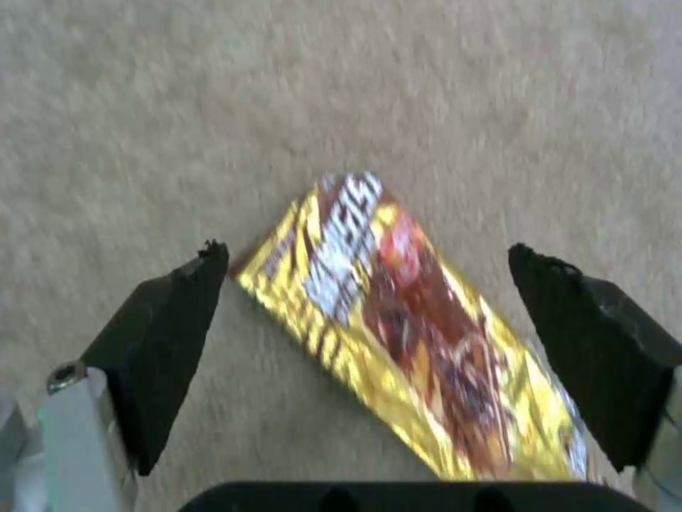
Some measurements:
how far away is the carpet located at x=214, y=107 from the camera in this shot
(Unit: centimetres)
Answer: 15.8
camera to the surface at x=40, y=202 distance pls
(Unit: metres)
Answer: 0.134
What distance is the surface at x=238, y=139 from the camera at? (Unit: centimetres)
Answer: 15.7
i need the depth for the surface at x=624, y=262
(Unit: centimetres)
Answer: 18.7
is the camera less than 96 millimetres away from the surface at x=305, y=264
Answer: No
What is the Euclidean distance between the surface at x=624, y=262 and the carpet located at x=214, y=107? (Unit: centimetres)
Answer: 22.2
